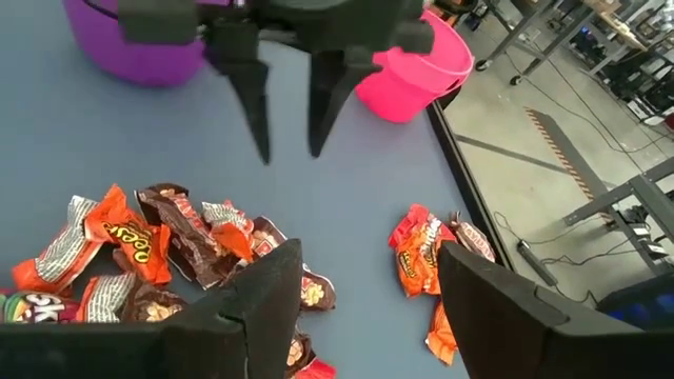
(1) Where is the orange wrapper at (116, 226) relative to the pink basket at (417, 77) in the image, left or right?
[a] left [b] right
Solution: a
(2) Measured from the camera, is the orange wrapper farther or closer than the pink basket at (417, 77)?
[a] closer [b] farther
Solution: a
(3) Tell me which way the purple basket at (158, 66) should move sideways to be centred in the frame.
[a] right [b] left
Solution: a
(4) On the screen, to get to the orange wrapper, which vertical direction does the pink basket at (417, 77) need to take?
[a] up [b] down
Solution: b
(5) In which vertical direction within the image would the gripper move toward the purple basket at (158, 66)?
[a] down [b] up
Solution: b
